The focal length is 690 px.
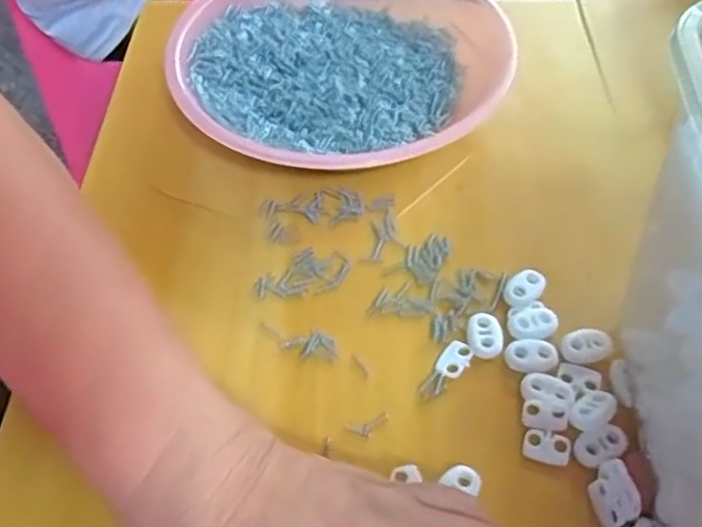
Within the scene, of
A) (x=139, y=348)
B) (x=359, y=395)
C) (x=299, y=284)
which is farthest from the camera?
(x=299, y=284)

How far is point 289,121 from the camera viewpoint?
0.37 meters

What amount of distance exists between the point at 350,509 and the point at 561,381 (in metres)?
0.12

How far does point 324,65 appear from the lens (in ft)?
1.32

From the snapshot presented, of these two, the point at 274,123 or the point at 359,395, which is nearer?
the point at 359,395

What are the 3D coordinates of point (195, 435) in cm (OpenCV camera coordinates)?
(-5.3, 5.9, 23.1)

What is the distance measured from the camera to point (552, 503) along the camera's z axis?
265 mm

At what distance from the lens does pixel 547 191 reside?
380mm

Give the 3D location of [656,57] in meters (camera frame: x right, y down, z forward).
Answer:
(0.192, -0.129, 0.445)

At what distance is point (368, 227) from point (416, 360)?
0.08 meters

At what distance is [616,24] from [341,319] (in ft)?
0.96

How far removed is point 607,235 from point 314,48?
198 millimetres

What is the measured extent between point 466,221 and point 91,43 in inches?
23.13

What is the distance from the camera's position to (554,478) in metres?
0.27

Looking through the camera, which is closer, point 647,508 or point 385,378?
point 647,508

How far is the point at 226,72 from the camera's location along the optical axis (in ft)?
1.30

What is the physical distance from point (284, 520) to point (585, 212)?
239mm

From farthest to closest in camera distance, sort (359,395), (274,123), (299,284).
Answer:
(274,123), (299,284), (359,395)

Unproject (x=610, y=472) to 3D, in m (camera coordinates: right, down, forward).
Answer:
(0.099, 0.080, 0.261)

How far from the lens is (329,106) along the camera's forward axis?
37.9cm

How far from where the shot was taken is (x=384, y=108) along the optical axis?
380 mm

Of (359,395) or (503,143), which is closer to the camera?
(359,395)

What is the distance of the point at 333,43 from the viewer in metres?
0.42
